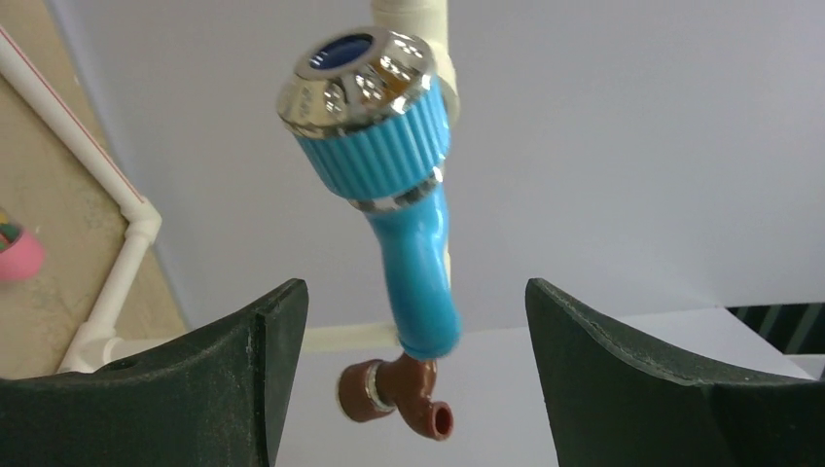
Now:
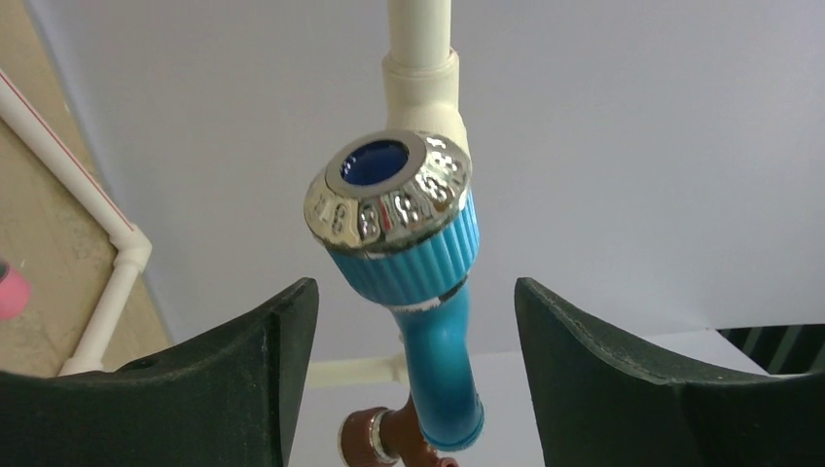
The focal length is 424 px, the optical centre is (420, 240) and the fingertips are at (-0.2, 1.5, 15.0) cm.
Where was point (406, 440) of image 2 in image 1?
[400, 387]
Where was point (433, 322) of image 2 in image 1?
[405, 227]
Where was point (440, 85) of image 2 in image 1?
[427, 21]
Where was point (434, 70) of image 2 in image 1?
[420, 6]
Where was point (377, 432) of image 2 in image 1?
[373, 382]
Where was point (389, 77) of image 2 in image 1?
[377, 14]
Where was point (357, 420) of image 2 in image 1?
[354, 371]
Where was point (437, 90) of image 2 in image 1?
[424, 26]
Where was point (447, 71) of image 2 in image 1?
[434, 8]
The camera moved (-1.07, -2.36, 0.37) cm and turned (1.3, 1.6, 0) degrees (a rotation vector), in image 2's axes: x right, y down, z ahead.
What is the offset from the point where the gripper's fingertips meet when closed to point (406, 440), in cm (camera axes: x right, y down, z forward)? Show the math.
In image 1: (400, 387)
Lens distortion: small
With the camera's turn undone = (400, 387) rotated by (-1.3, -1.6, 0) degrees = (388, 398)
Shift in y = 398 - 440 = -42 px
Pixels from centre = 398 - 240 = 158 px
Depth = (focal length * move down - pixels from centre * move ahead) / shift = (424 * (-2.36) - 158 * 0.37) / (-42) = (-1000.64 - 58.46) / (-42) = -1059.1 / (-42) = 25.2 cm
Right of the camera = (x - centre x) * depth / focal length = (406 - 420) * 25.2 / 424 = -0.8 cm
Down from the camera = (y - centre y) * depth / focal length = (440 - 240) * 25.2 / 424 = 11.9 cm
From the fingertips = (right, down, depth) - fingertips = (-0.8, 11.9, 25.2) - (-0.2, 1.5, 15.0) = (-0.6, 10.4, 10.2) cm
If I closed now, would that point be between the fingertips? no
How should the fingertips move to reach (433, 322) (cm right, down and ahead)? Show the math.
In image 1: (405, 227)
Lens distortion: small
With the camera's turn undone = (405, 227) rotated by (-1.3, -1.6, 0) degrees = (393, 237)
Shift in y = 237 - 322 = -85 px
Pixels from centre = 237 - 240 = -3 px
Depth = (focal length * move down - pixels from centre * move ahead) / shift = (424 * (-2.36) - (-3) * 0.37) / (-85) = (-1000.64 - (-1.11)) / (-85) = -999.53 / (-85) = 11.8 cm
Right of the camera = (x - centre x) * depth / focal length = (433 - 420) * 11.8 / 424 = 0.4 cm
Down from the camera = (y - centre y) * depth / focal length = (322 - 240) * 11.8 / 424 = 2.3 cm
From the fingertips = (right, down, depth) - fingertips = (0.4, 2.3, 11.8) - (-0.2, 1.5, 15.0) = (0.6, 0.8, -3.2) cm
If I closed now, would that point be between the fingertips? no
